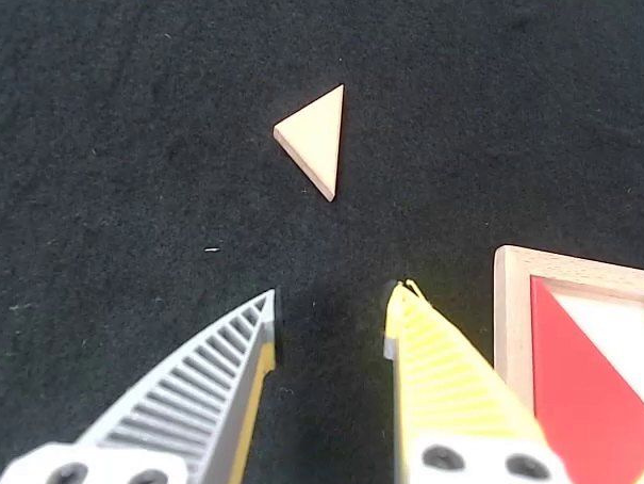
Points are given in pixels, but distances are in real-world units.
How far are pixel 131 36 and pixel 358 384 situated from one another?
6.23 inches

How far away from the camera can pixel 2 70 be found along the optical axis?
0.177m

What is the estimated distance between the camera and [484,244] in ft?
0.615

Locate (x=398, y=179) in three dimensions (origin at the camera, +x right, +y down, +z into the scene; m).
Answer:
(0.030, -0.024, 0.190)

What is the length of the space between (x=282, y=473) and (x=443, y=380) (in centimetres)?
7.6

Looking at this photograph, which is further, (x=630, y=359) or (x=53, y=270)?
(x=630, y=359)

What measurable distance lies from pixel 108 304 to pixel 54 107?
78 millimetres

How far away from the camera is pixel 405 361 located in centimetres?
11.0

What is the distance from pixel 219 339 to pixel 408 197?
104 millimetres

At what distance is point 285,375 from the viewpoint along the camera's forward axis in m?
0.160

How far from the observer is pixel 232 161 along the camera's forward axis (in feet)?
0.594

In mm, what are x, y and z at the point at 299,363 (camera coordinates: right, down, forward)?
(-7, 40, 162)

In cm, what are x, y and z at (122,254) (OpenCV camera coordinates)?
(-6.8, 0.4, 16.4)

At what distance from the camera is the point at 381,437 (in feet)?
0.523

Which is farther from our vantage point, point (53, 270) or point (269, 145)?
point (269, 145)

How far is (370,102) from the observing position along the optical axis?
199 millimetres

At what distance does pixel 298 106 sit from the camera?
0.633ft

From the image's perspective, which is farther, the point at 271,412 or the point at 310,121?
the point at 310,121

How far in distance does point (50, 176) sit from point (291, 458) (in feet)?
0.413

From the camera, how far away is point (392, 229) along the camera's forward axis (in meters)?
0.183

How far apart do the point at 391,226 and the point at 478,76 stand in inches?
3.26
